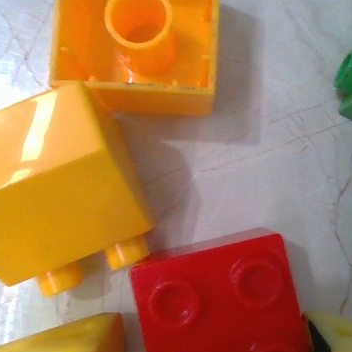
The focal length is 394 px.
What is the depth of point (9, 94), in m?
0.096
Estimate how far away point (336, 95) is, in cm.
9.9
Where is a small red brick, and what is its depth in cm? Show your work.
Pixel: (222, 328)
Opposite edges: (144, 343), (299, 305)
Apparent span = √((299 − 144)² + (343 − 305)²) = 160 px
Actual span ≈ 3.1 cm
Distance from the camera = focal length × actual span / apparent span = 394 × 3.1 / 160 = 7.6 cm
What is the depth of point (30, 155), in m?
0.067
